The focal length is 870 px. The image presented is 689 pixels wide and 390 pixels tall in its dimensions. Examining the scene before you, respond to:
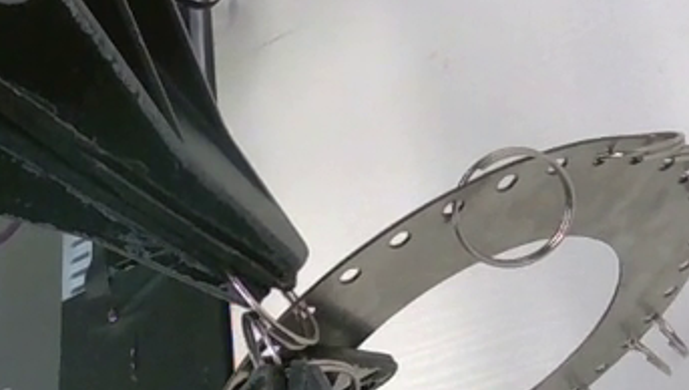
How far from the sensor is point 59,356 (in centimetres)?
52.7

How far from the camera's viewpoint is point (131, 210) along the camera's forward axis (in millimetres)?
135

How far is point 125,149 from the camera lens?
12.8cm

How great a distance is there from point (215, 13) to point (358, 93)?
14.6 cm

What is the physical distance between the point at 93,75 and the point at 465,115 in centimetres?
32.7

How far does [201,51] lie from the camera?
1.854 ft

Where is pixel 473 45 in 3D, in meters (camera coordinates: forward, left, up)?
(0.447, -0.063, 0.074)

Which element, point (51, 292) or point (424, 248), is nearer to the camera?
point (424, 248)

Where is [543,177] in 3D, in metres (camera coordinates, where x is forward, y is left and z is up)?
(0.163, -0.036, 0.003)

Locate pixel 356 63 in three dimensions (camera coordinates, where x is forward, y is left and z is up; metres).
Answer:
(0.485, -0.006, 0.071)

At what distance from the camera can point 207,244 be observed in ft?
0.481

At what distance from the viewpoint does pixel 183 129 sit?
6.05 inches

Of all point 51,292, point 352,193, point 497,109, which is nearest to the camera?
point 497,109

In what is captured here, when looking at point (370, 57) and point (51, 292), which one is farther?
point (51, 292)

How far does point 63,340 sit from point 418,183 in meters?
0.253

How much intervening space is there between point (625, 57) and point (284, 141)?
0.187 metres

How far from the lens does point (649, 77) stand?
0.387 meters

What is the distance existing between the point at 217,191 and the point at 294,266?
24mm

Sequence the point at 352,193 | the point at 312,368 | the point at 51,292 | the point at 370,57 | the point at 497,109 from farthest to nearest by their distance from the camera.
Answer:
the point at 51,292
the point at 370,57
the point at 352,193
the point at 497,109
the point at 312,368

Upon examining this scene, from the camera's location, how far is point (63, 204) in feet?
0.421

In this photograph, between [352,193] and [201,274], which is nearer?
[201,274]

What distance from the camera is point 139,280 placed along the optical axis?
0.511 metres
